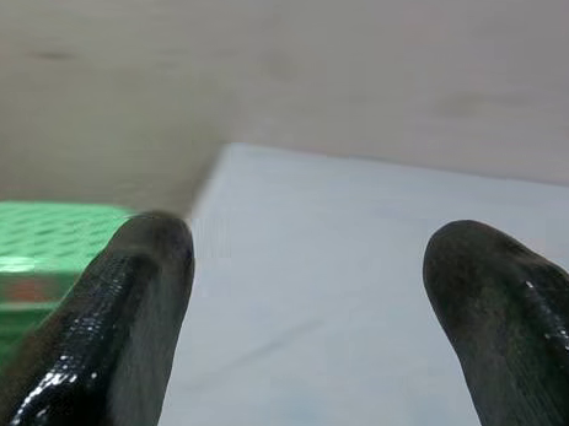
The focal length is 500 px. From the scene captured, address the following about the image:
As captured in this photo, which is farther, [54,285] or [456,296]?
[54,285]

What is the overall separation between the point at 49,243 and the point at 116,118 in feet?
0.922

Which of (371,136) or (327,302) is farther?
(371,136)

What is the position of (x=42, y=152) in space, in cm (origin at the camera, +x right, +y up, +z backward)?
(-46.8, 11.6, -94.0)

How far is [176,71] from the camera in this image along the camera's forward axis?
0.905 metres

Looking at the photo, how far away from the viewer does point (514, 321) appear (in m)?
0.072

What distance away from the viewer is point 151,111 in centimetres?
92.4

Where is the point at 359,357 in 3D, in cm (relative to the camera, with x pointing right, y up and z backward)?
(5.1, -9.8, -33.9)

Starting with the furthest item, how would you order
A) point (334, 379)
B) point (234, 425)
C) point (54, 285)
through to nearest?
point (54, 285) > point (334, 379) > point (234, 425)

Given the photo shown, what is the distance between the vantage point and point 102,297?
0.066 metres

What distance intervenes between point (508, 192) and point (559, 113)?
21.2cm

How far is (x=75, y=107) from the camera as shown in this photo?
0.916 m

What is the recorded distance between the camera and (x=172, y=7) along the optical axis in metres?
0.873

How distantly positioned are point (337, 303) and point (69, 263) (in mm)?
485

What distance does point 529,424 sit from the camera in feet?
0.224

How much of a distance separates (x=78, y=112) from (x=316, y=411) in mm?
813

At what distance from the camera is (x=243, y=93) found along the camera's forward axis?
923mm

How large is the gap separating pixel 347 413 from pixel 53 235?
0.652m

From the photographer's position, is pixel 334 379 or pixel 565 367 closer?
pixel 565 367

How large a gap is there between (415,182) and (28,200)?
74.4cm

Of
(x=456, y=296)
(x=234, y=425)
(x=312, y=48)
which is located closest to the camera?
(x=456, y=296)

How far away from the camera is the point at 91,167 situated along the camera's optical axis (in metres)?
0.954

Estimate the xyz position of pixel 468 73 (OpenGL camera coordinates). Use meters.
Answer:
(0.344, 0.262, -0.920)
